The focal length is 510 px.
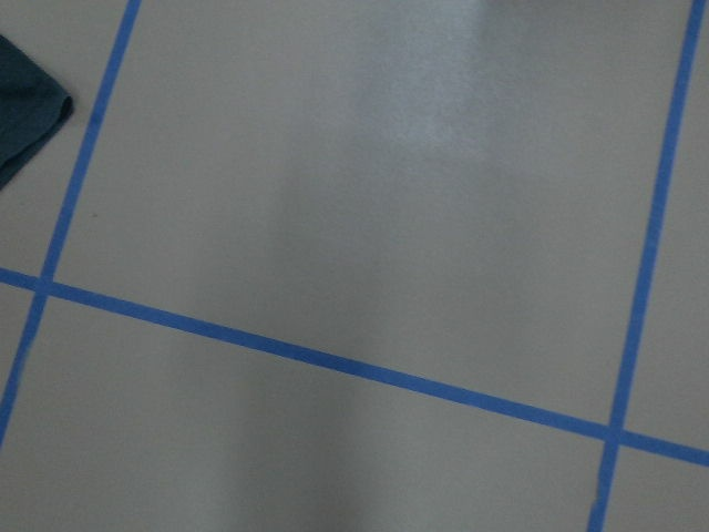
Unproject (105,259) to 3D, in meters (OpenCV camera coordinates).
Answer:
(-0.175, -0.003, 0.359)

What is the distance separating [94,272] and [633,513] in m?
0.397

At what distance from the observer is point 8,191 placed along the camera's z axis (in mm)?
366

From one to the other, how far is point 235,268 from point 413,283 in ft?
0.406

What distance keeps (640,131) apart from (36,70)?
1.428 ft

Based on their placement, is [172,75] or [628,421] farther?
[172,75]

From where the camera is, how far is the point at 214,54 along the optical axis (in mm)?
372

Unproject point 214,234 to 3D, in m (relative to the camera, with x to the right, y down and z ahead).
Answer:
(-0.099, -0.021, 0.358)

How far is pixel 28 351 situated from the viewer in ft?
1.160

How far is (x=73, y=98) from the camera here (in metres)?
0.372

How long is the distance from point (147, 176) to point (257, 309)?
0.124m

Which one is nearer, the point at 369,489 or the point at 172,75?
the point at 369,489

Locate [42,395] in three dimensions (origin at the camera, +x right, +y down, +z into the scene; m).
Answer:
(-0.215, 0.090, 0.350)

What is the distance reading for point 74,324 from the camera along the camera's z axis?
355mm

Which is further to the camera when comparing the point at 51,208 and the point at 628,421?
the point at 51,208

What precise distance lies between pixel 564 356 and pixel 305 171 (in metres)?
0.217

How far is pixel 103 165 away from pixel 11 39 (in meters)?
0.124

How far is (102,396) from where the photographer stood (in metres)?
0.349

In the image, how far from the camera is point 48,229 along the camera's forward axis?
0.362m

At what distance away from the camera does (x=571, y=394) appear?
341 millimetres

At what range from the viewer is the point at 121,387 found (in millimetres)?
349
